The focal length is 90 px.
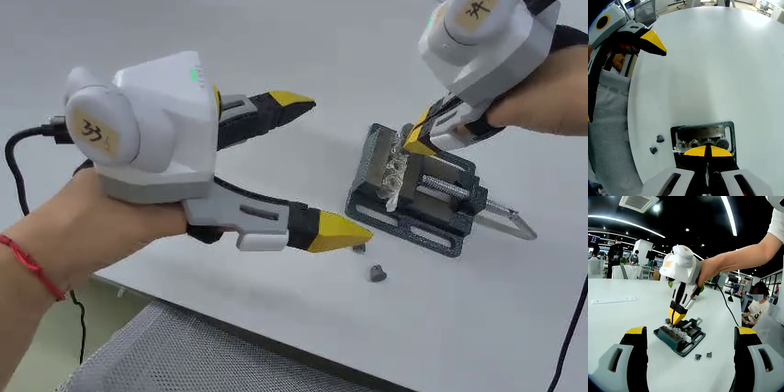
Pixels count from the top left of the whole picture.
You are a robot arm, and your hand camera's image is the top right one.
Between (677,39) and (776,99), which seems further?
(677,39)

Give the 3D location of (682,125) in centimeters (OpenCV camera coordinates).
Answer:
(-0.9, 5.8, 19.2)

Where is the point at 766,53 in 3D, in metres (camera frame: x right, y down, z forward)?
(0.252, -0.159, 0.186)

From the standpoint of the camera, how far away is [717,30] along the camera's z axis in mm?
249

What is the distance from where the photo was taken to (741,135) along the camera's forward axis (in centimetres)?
15.5

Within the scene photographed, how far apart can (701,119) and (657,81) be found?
0.152 meters

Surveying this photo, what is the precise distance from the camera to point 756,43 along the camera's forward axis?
20.3 cm

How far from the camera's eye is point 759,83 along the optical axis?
0.172 meters

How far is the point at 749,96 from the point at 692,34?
0.880 feet

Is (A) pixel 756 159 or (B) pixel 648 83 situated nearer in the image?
(A) pixel 756 159

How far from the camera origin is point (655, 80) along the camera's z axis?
9.48 inches

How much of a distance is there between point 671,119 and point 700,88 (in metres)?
0.097

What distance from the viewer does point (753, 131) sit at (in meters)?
0.149

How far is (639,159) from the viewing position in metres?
0.198

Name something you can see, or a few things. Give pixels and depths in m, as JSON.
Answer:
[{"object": "dark green vise", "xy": [703, 130], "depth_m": 0.138}]

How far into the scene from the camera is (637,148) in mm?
208

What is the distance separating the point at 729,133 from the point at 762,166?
0.142 m

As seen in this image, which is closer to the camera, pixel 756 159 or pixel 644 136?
pixel 756 159
